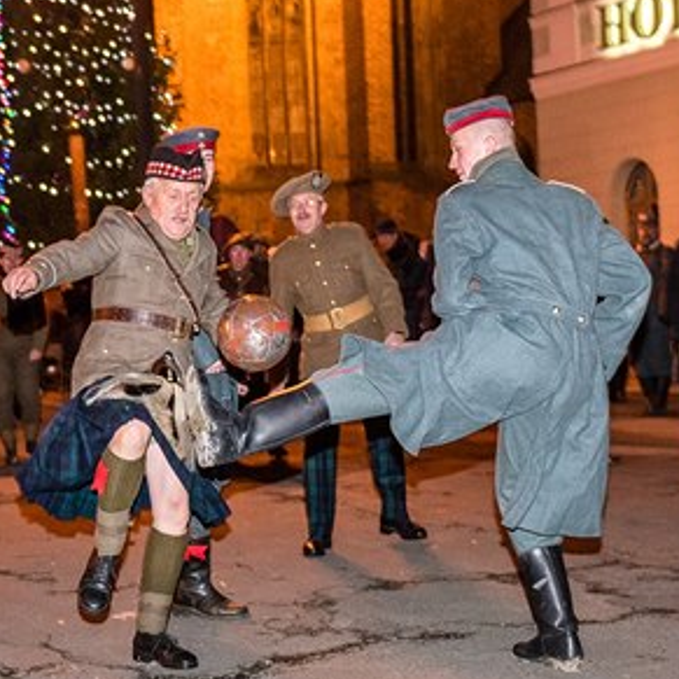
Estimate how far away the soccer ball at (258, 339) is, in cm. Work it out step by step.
Edge pixels: (254, 294), (254, 373)
Real size ~ 29.2 cm
Size in the image = 373 - 294 = 79 px
Focal length ~ 1660 px
Depth = focal length * real size / size in the image = 1660 * 29.2 / 79 = 613.6 cm
